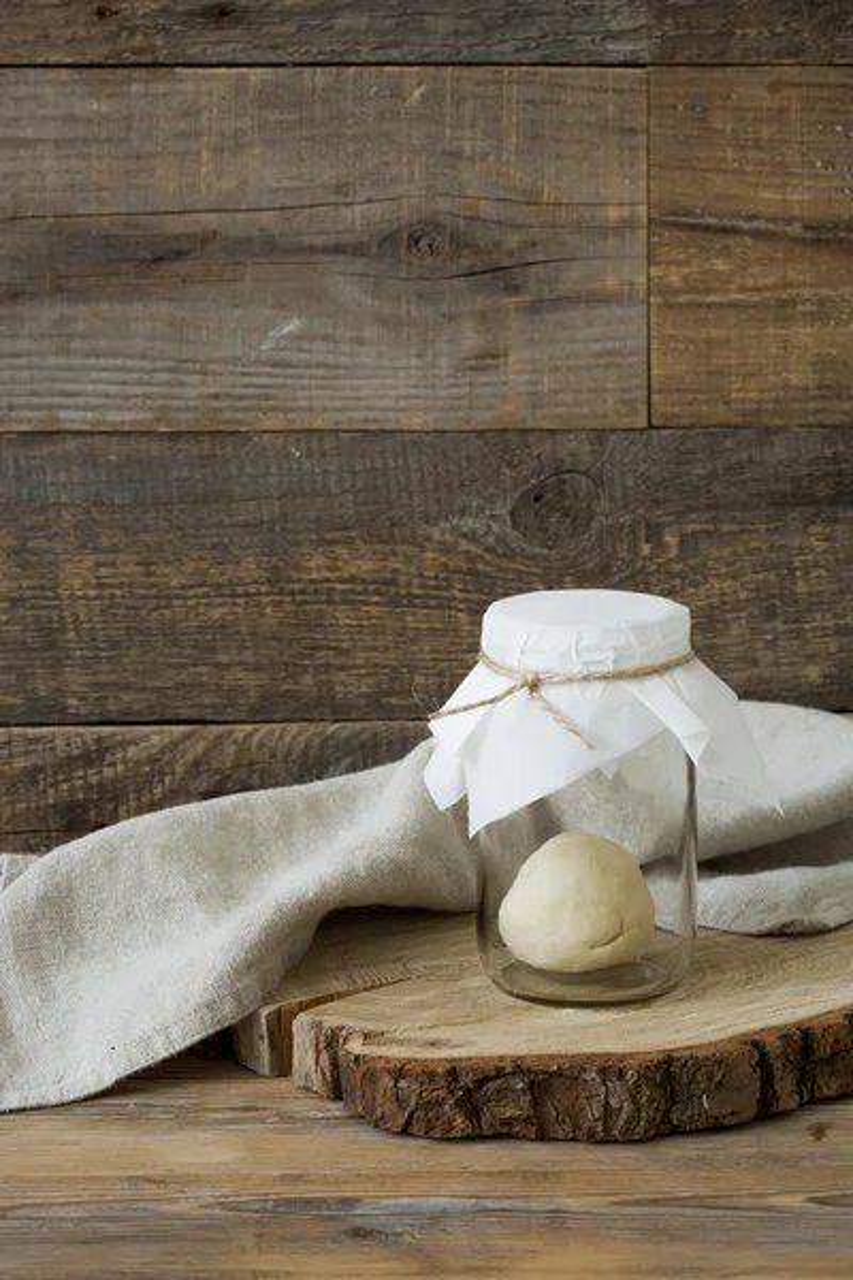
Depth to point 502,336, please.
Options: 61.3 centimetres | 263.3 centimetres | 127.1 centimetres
127.1 centimetres
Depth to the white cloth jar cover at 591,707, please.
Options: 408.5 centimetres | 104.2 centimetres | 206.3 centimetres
104.2 centimetres
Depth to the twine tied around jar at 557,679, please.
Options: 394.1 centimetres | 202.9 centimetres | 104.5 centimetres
104.5 centimetres
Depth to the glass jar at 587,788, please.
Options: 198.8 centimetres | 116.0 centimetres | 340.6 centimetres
116.0 centimetres
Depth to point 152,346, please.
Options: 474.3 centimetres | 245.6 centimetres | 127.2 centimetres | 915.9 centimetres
127.2 centimetres
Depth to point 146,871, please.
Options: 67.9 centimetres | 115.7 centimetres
115.7 centimetres
